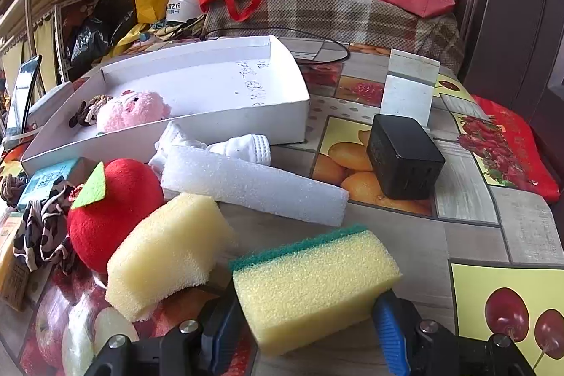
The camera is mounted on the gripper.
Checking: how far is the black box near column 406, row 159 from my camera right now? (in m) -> The camera is 0.160 metres from the black box near column 406, row 159.
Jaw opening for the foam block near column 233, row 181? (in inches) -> 0.8 inches
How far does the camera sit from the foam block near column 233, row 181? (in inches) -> 4.3 inches from the camera.
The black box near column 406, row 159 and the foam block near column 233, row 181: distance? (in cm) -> My estimate is 11.1 centimetres.
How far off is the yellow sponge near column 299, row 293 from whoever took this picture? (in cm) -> Approximately 8.4 centimetres.
